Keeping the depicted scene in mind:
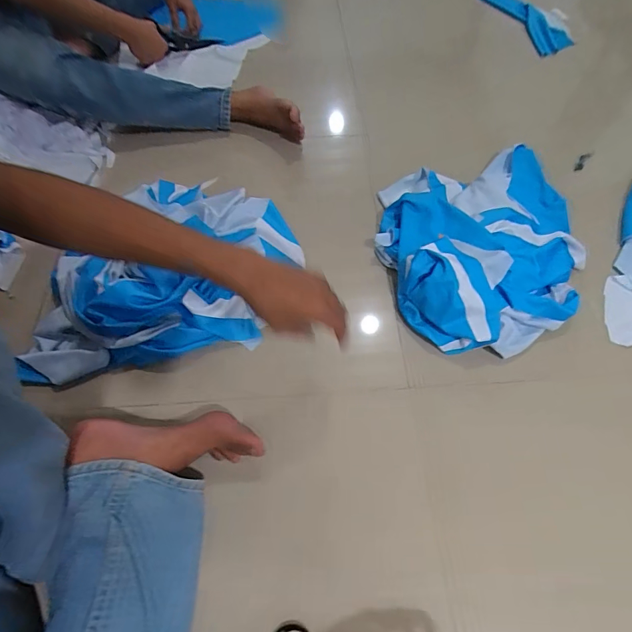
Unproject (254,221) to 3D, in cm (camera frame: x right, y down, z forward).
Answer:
(-10.9, -16.7, 70.8)

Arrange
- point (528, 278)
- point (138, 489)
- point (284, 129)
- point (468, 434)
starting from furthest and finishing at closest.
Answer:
1. point (284, 129)
2. point (528, 278)
3. point (468, 434)
4. point (138, 489)

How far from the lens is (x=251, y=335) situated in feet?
2.11

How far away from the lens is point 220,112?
0.89 meters

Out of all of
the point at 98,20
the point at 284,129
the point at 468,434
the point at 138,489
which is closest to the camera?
the point at 138,489

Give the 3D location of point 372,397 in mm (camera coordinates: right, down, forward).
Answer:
(85, 123, 600)

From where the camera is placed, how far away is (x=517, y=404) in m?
0.59

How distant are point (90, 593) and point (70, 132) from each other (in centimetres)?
94.8

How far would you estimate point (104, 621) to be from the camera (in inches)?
15.32

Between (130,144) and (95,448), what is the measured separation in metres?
0.74

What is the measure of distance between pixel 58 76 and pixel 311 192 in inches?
23.29

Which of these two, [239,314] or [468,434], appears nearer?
[468,434]

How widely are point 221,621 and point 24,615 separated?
0.695 ft

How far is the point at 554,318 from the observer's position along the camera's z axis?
0.62 metres

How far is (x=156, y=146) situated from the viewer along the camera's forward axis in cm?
92.2

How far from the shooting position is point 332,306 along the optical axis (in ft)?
1.52

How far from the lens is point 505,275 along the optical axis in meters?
0.62

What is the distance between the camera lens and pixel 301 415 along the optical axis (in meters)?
0.59

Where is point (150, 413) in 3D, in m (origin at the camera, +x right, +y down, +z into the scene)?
(-0.246, 0.145, 0.592)

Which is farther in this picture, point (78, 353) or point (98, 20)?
point (98, 20)

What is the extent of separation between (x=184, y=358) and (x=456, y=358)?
426mm

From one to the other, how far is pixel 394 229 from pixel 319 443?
379mm

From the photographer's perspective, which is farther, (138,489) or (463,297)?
(463,297)
